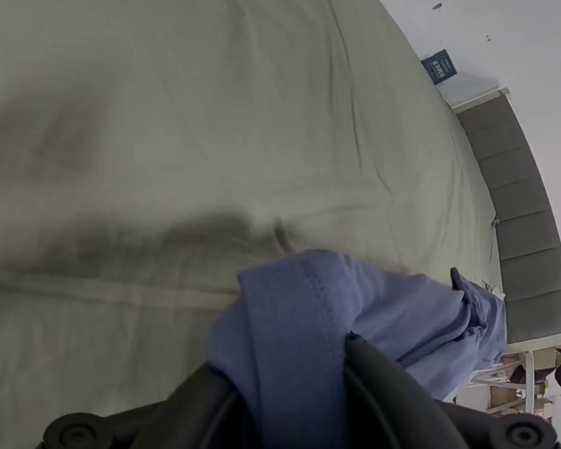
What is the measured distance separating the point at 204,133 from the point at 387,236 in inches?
8.47

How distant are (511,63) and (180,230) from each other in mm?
1616

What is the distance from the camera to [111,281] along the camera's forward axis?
0.106 meters

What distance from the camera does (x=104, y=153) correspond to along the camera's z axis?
11.1 centimetres

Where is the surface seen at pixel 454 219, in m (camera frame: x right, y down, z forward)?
(0.368, -0.003, 0.542)

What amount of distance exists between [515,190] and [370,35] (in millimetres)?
963

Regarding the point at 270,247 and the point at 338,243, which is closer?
the point at 270,247

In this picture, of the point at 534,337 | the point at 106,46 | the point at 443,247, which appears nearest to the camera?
the point at 106,46

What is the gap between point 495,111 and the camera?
3.507 feet

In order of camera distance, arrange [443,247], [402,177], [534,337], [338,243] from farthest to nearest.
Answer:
[534,337] > [443,247] > [402,177] > [338,243]

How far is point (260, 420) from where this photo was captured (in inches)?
2.83

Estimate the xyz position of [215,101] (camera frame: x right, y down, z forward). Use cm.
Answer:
(-4.0, -7.4, 16.4)

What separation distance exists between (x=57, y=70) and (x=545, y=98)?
198.4cm

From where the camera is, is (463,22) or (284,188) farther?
(463,22)

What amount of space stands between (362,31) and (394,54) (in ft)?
0.633

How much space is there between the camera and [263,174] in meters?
0.182

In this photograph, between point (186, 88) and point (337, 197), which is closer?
point (186, 88)

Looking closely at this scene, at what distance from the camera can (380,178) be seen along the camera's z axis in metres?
0.310

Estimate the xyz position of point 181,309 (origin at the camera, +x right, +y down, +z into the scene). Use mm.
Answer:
(-45, 39, 126)

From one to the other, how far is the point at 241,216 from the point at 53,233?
0.097 m

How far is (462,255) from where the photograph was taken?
53.3 centimetres

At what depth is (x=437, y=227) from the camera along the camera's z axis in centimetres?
43.1

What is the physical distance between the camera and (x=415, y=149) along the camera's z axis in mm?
447
